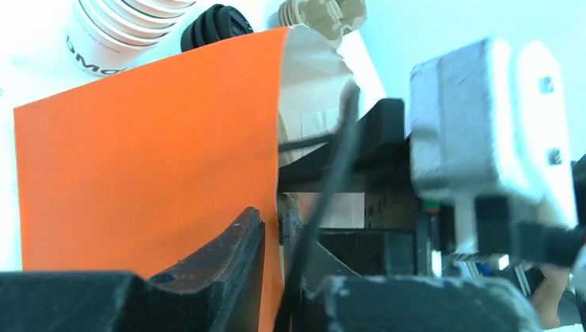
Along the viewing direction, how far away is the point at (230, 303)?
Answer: roughly 0.071 m
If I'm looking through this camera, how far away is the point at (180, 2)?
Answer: roughly 0.253 m
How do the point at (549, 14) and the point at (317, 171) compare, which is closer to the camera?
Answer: the point at (317, 171)
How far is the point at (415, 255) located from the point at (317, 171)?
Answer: roughly 0.072 m
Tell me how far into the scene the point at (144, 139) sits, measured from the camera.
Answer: roughly 0.181 m
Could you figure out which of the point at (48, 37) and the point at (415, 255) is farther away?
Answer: the point at (48, 37)
